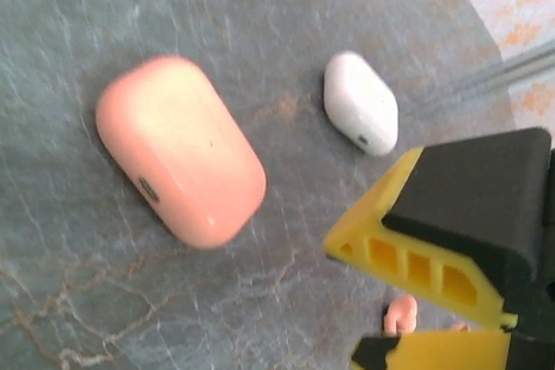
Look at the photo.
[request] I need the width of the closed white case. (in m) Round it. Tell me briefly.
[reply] I'd put it at 0.06m.
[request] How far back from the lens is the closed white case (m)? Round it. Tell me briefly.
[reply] Close to 0.25m.
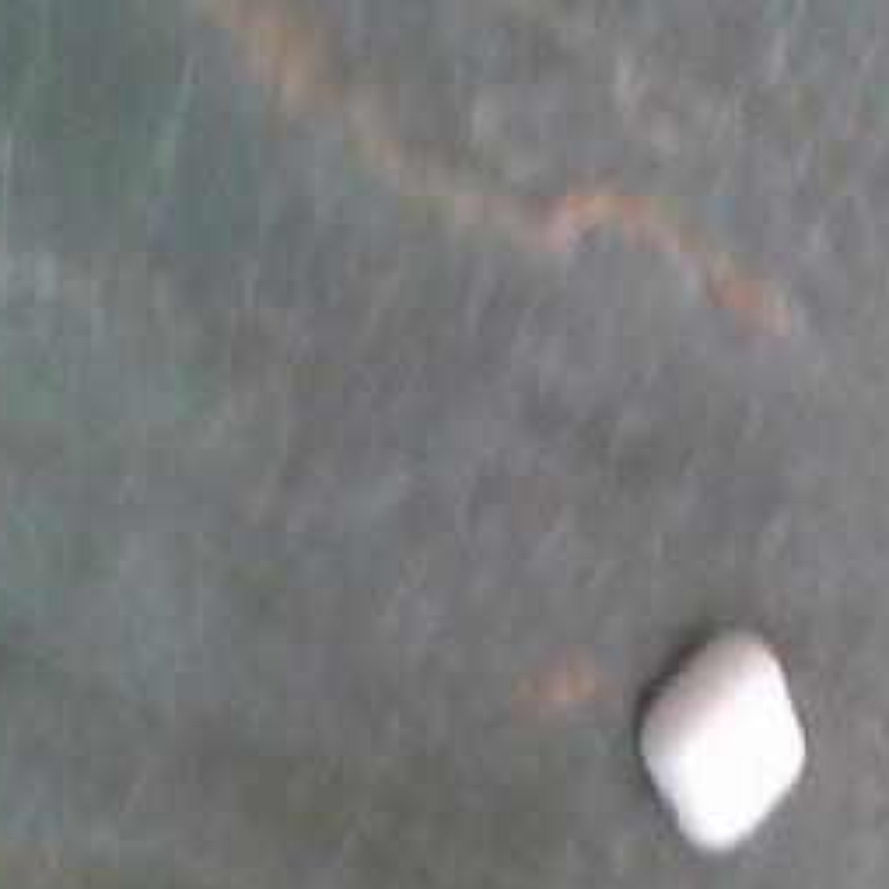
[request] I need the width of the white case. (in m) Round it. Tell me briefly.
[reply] I'd put it at 0.04m.
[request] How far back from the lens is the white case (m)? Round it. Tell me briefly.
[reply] Close to 0.35m.
